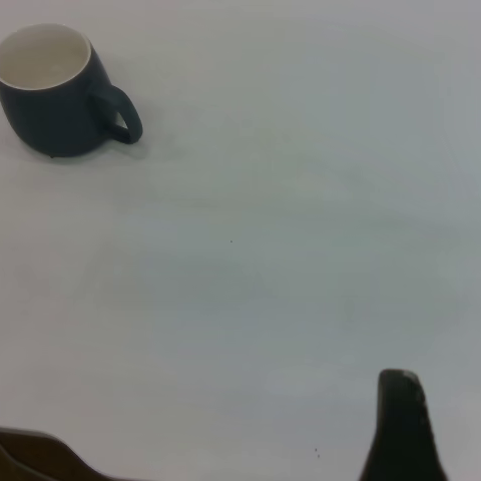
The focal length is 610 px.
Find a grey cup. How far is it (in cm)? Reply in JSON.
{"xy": [50, 101], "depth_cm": 49.6}
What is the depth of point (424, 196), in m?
0.561
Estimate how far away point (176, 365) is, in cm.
47.4
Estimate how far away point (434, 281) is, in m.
0.519
